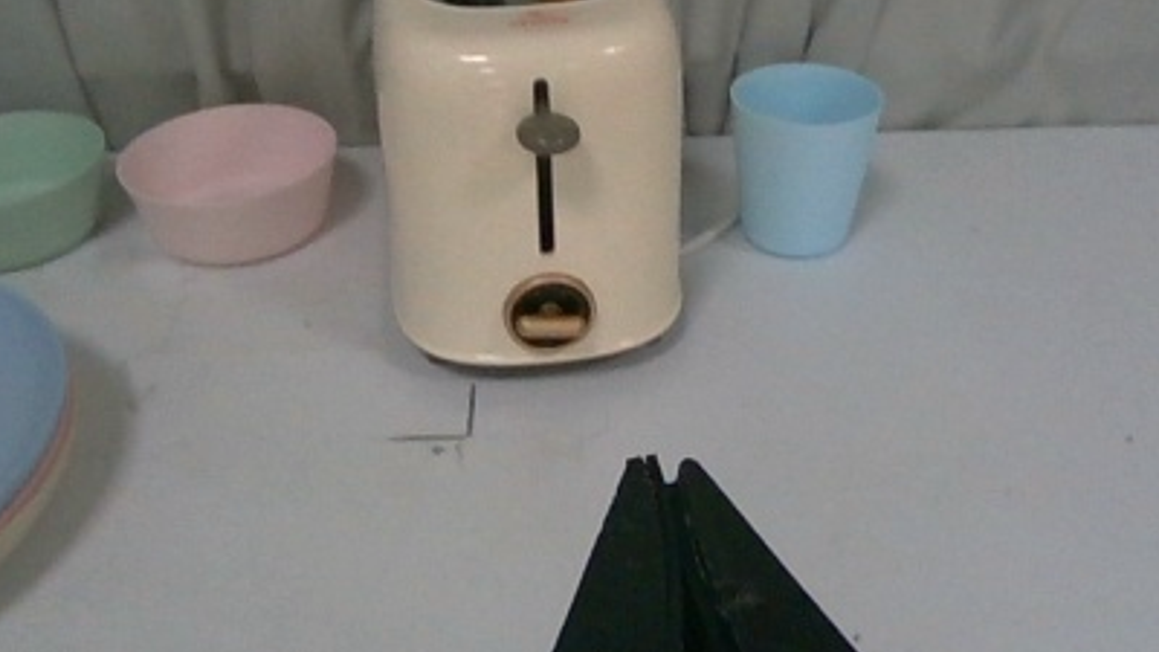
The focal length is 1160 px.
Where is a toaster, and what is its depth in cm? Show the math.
Pixel: (531, 114)
Edges: (381, 134), (679, 134)
Size in the image = 679 - 381 = 298 px
True size ~ 12.4 cm
Distance = focal length * true size / size in the image = 1160 * 12.4 / 298 = 48.3 cm
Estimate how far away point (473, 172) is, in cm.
46.3
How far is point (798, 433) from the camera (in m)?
0.487
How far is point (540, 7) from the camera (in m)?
0.474
